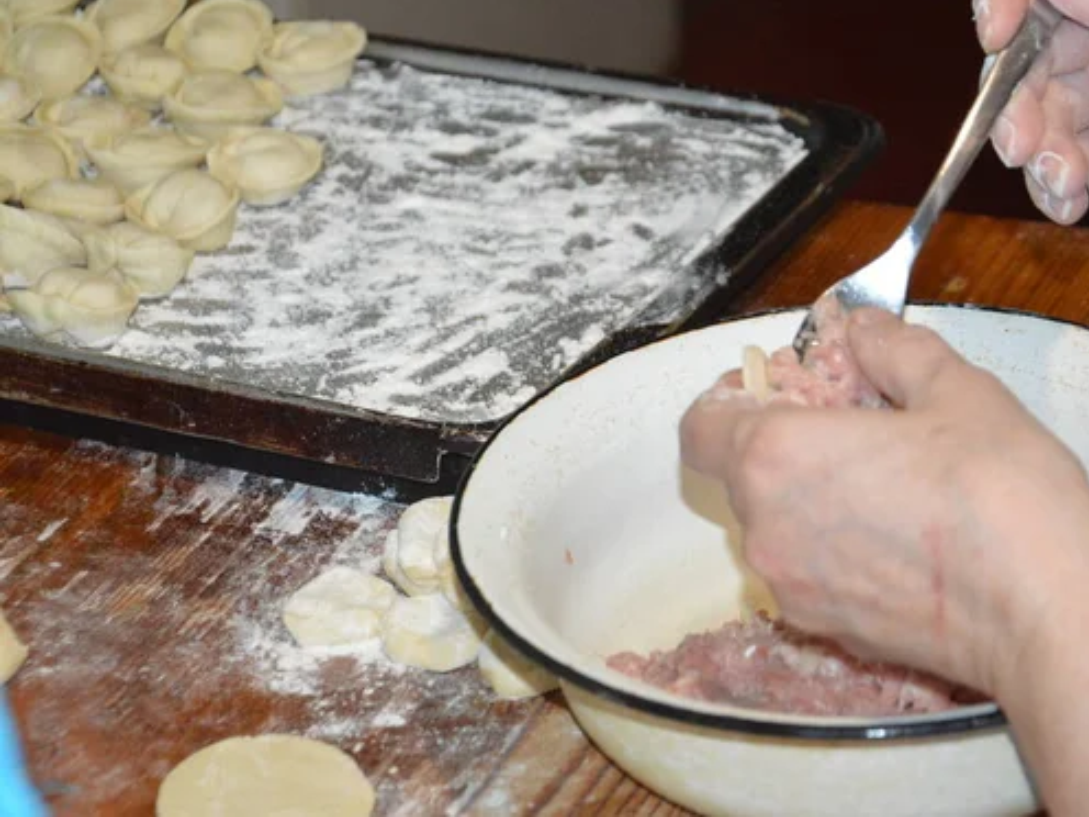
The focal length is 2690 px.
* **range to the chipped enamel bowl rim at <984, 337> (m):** 0.817
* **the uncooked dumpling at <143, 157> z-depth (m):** 1.099
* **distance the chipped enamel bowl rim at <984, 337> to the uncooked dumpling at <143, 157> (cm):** 42.6
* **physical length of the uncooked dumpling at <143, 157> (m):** 0.046
